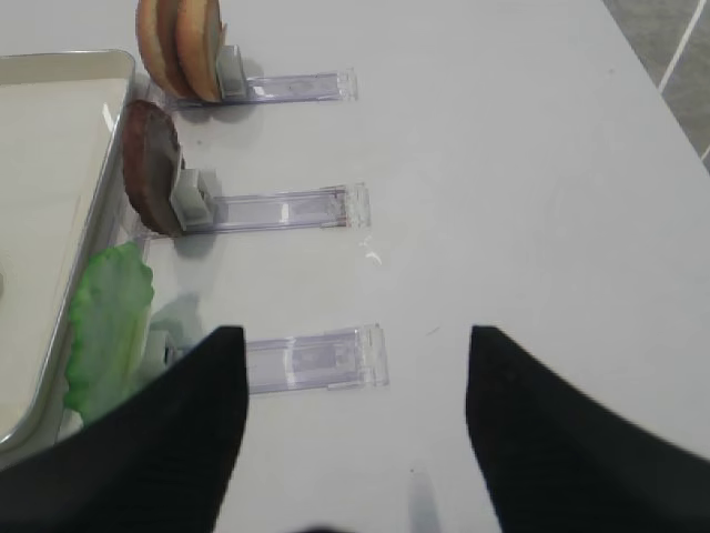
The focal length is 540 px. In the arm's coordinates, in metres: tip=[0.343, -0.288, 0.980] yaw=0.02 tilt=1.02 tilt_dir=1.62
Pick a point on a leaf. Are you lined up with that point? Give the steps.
Leaf: at (109, 322)
Where the gripper would land if lowered straight down: (369, 532)
Error right in the image ≈ -0.126 m
Error up in the image ≈ 0.081 m
Image right, in the arm's axes = (cos(yaw), sin(yaw)) = (cos(0.02), sin(0.02)) = (1.000, 0.020)
Image up, in the arm's axes = (-sin(yaw), cos(yaw)) = (-0.020, 1.000)
Move = error right × image right + error up × image up = -0.126 × (1.000, 0.020) + 0.081 × (-0.020, 1.000) = (-0.128, 0.078) m
Goal = tip + move = (0.343, -0.288) + (-0.128, 0.078) = (0.215, -0.210) m
Distance to move = √((-0.128)² + 0.078²) = 0.150 m
Lined up (within 0.02 m)? 0.150 ≥ 0.02, so no
